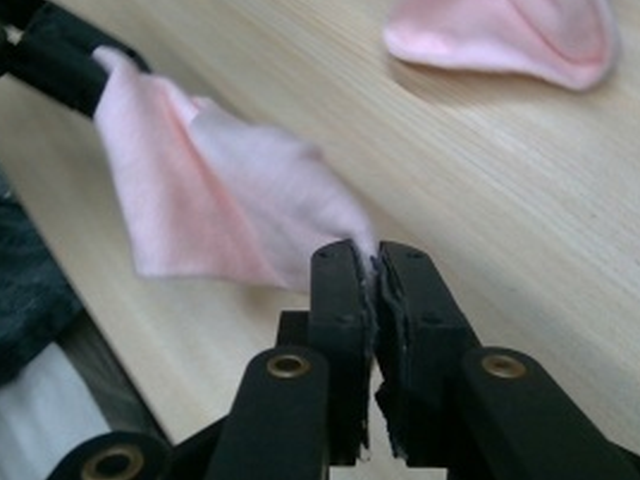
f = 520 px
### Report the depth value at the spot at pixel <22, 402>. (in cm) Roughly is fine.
roughly 25 centimetres

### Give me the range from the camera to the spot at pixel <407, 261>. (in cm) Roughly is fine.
roughly 10 centimetres

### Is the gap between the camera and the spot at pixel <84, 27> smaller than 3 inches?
no

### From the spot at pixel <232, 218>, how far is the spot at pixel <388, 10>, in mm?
roughly 116 millimetres

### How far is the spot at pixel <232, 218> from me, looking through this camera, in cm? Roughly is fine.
roughly 16 centimetres

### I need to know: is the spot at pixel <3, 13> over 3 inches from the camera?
yes

